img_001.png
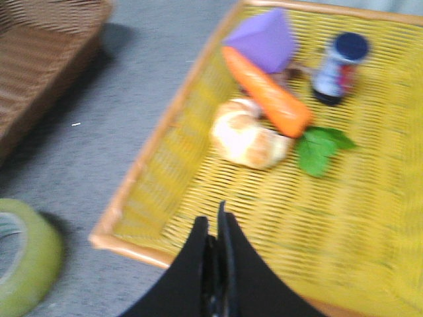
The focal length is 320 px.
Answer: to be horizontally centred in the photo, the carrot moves left.
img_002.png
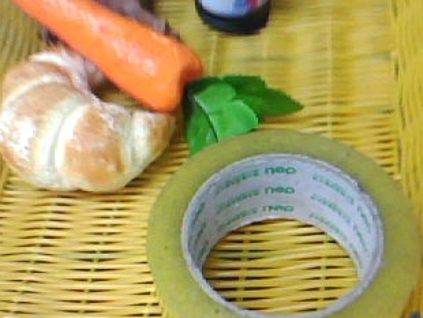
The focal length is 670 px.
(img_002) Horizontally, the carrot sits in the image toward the left.
